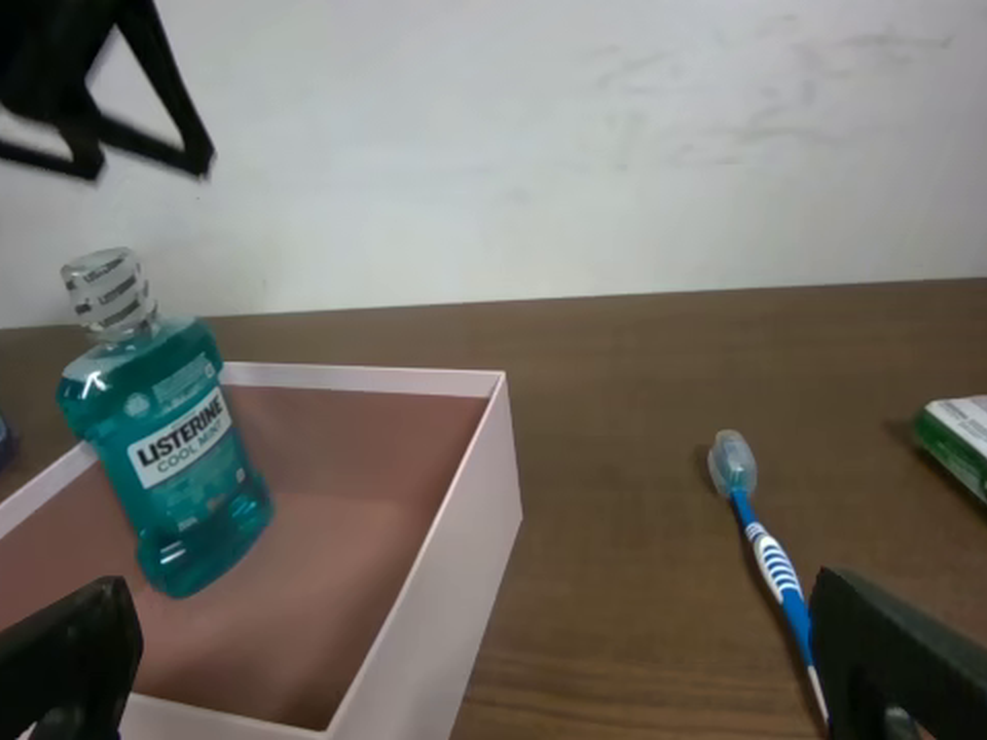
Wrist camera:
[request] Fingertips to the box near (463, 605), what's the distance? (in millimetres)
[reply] 186 millimetres.
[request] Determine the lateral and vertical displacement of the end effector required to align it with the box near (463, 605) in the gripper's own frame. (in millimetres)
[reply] Right: 2 millimetres / down: 129 millimetres.
